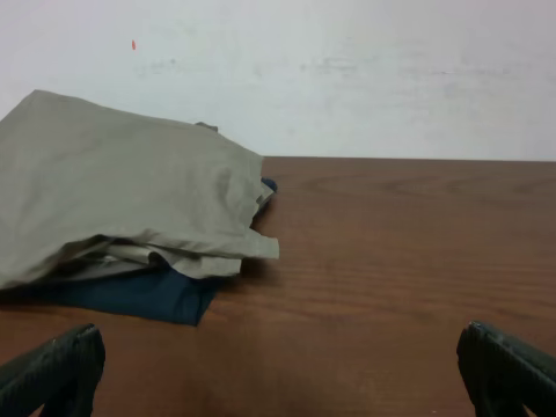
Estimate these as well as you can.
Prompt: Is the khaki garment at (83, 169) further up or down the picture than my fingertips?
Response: up

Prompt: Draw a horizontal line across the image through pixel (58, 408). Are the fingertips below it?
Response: no

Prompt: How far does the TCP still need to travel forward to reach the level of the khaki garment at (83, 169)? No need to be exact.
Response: 260 millimetres

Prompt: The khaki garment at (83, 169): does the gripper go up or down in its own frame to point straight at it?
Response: down

